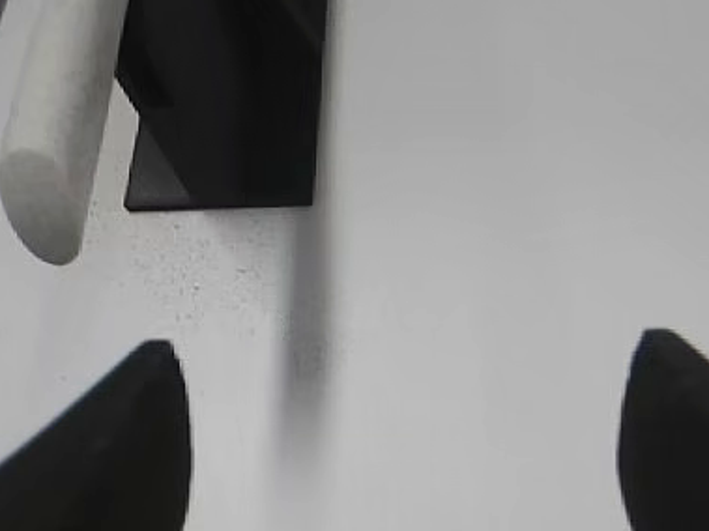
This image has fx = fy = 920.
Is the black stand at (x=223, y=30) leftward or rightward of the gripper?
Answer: left
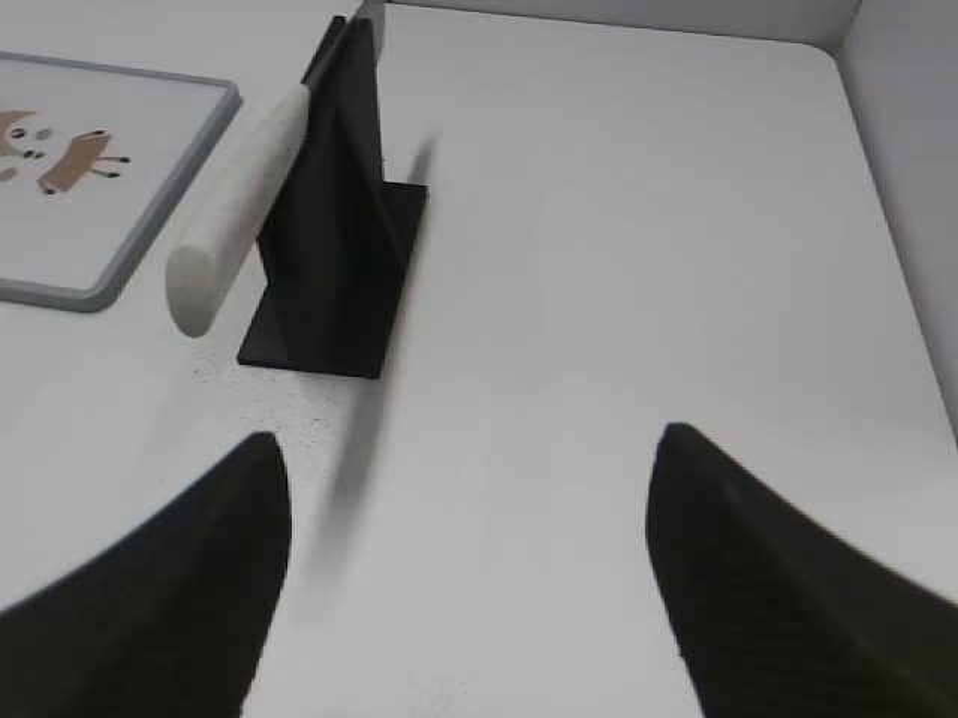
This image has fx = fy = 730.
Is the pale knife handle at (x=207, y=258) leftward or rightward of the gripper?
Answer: left
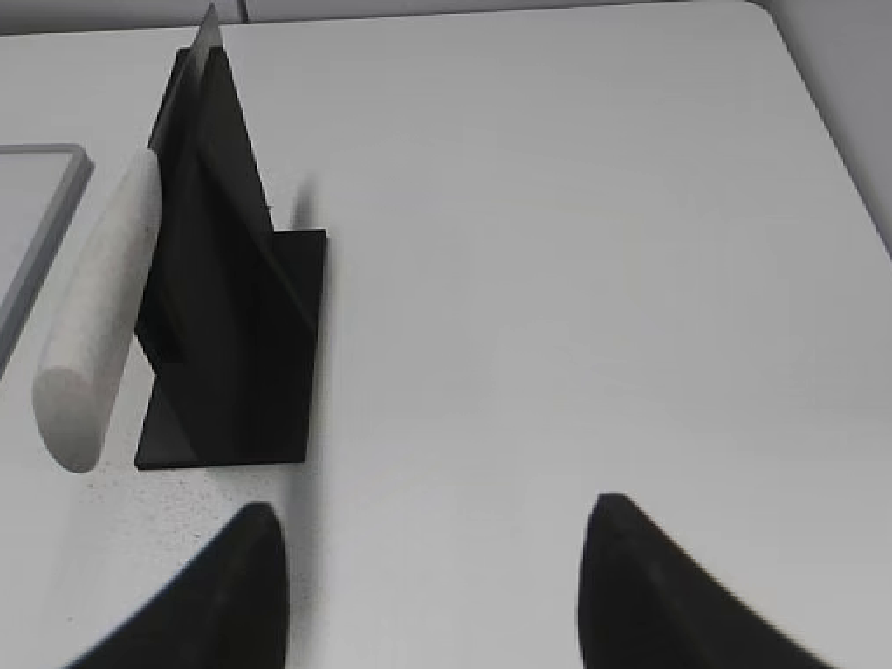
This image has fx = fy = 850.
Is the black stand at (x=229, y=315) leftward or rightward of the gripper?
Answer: left
